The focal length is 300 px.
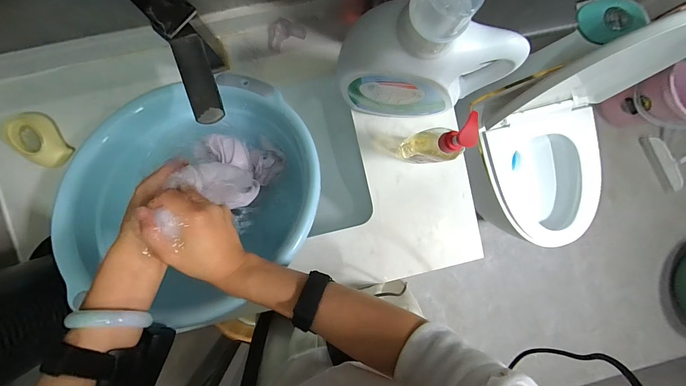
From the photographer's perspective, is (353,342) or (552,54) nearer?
(353,342)

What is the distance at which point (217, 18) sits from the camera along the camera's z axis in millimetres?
468

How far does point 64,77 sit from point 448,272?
5.021 feet

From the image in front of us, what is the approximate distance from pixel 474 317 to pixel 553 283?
0.514 meters

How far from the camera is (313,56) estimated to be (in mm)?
536

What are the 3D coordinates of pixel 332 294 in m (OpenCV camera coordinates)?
(-0.011, 0.107, 0.316)

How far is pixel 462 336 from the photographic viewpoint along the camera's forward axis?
4.939ft

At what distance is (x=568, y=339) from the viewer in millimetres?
1658

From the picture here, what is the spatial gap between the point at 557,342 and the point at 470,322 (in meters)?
0.450

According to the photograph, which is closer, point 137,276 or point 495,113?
point 137,276

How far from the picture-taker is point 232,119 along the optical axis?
0.537 m

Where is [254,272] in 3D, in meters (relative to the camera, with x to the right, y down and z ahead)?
(-0.097, 0.087, 0.328)

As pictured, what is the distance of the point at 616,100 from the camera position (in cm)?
126.7

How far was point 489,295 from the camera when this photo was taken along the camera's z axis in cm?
149.6

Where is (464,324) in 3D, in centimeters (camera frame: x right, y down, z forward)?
(60.5, 65.2, 149.1)

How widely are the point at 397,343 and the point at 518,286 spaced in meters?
1.487

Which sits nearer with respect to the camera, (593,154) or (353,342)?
(353,342)

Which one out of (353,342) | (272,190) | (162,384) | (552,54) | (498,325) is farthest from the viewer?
(498,325)

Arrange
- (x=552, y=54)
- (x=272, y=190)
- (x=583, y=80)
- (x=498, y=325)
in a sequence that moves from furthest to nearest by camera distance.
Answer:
(x=498, y=325), (x=583, y=80), (x=552, y=54), (x=272, y=190)

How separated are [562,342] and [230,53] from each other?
1.933 m

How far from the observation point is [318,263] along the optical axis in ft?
1.745

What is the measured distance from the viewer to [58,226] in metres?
0.420

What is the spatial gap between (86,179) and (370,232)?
45.8cm
